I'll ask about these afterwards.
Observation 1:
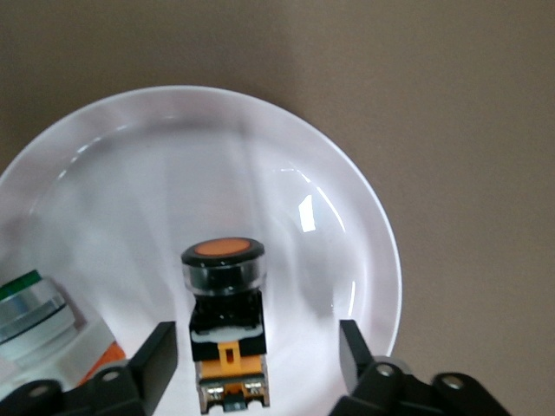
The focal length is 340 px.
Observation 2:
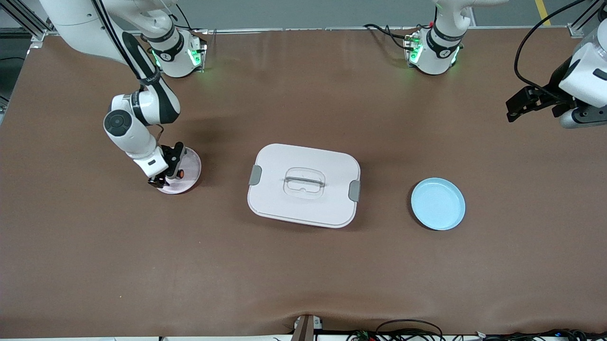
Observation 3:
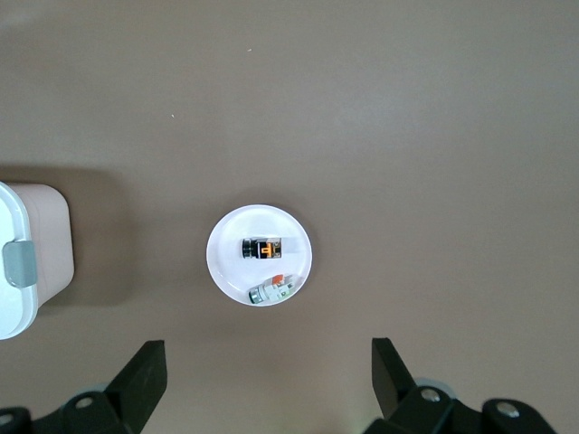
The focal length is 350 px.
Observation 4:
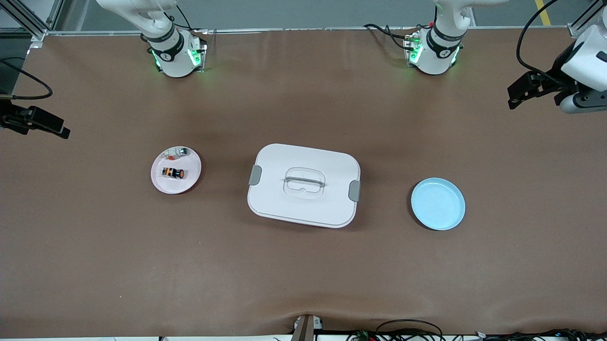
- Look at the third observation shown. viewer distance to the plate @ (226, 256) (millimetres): 627
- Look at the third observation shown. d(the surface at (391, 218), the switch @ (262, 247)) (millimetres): 229
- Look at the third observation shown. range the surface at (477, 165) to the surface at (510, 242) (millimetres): 154
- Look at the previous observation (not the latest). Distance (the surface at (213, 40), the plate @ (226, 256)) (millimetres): 363
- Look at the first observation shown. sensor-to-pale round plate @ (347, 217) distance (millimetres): 154
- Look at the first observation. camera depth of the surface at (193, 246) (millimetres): 150
